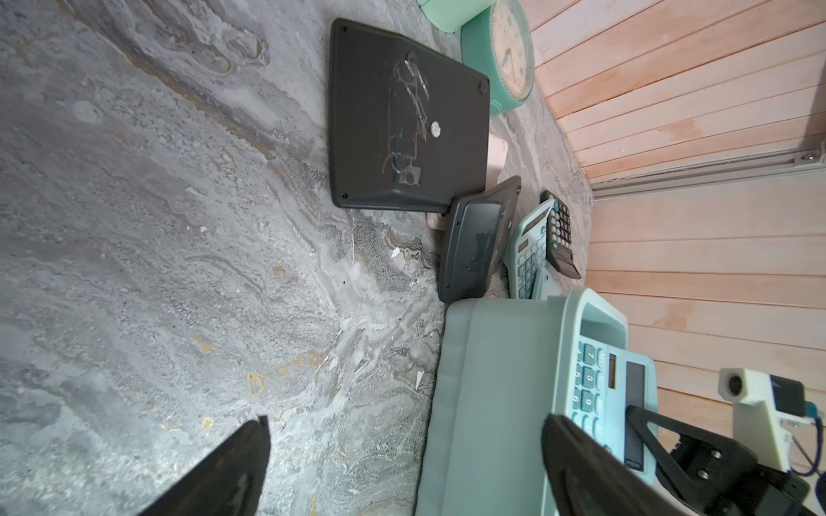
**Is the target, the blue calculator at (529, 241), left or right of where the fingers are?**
Right.

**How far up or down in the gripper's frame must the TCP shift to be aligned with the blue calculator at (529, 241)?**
Down by 7.6 cm.

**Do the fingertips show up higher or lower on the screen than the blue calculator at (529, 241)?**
Lower.

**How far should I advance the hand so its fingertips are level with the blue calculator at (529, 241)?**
33.1 cm.

